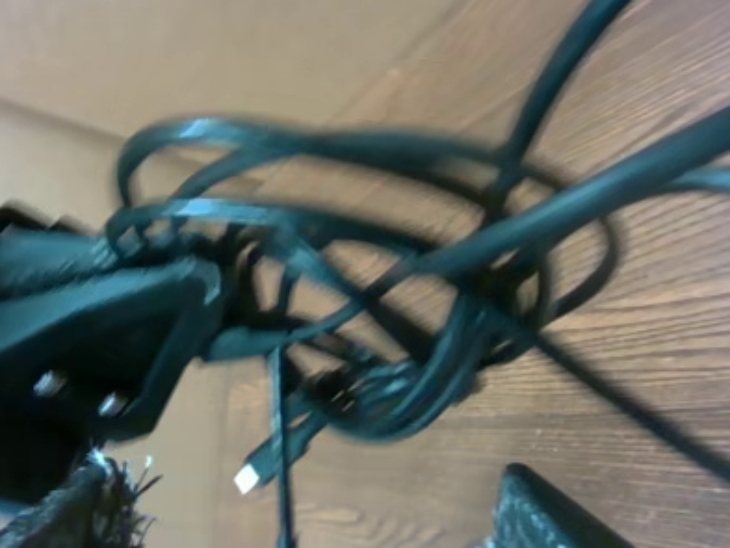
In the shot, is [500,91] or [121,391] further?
[500,91]

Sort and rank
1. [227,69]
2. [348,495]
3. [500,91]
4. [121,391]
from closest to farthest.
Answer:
[121,391], [500,91], [348,495], [227,69]

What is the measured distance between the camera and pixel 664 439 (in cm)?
35.7

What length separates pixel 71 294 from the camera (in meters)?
0.158

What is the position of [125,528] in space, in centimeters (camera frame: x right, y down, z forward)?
(-3.4, 3.7, 8.4)

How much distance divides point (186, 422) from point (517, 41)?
78.3 centimetres

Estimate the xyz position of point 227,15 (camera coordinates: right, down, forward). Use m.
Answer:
(-0.165, -0.309, 0.708)

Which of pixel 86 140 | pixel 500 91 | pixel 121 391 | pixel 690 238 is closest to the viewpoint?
pixel 121 391

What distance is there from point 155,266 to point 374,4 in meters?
0.607

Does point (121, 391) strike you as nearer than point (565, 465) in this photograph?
Yes

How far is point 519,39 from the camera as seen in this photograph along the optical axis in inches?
22.16

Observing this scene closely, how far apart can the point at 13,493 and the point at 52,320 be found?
0.209ft

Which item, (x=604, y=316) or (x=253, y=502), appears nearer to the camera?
(x=604, y=316)

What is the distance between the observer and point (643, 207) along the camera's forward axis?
0.415 metres

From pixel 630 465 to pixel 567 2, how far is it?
37.2 cm

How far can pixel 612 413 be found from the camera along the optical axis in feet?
1.320

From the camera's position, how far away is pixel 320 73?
31.62 inches

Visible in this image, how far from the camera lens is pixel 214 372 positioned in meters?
1.058

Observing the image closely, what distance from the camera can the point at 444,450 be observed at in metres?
0.532

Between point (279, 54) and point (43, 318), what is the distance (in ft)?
2.255

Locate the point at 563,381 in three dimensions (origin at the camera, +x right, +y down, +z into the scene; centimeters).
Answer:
(14.0, 7.7, 44.0)

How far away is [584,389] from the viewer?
425 mm

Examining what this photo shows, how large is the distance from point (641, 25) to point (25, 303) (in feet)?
1.481
